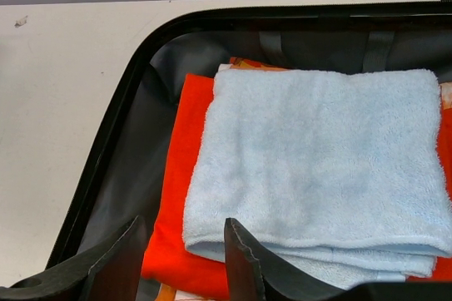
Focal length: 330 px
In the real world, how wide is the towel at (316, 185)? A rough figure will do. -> About 17 centimeters across.
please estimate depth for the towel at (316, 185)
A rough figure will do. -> The depth is 24 centimeters.
